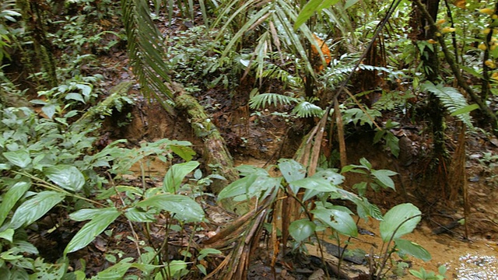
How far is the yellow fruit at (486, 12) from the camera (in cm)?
146.2
